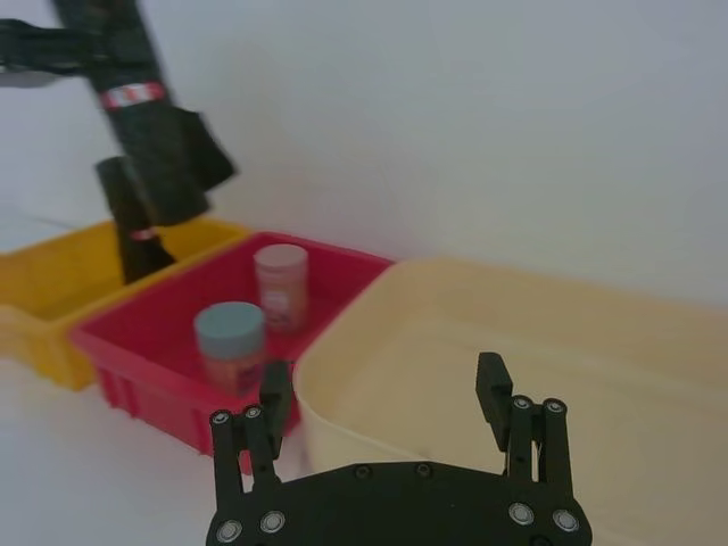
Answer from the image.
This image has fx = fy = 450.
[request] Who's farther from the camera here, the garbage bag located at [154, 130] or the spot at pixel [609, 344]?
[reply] That would be the spot at pixel [609, 344].
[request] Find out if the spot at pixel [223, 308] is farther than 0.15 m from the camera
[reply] yes
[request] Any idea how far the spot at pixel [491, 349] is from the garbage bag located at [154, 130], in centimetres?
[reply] Just about 34.6 cm.
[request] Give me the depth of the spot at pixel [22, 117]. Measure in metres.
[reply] 0.641 m or so.
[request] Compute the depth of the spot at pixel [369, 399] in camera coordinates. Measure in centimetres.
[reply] It's 38.2 cm away.
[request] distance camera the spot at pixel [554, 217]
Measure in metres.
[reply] Approximately 0.401 m.
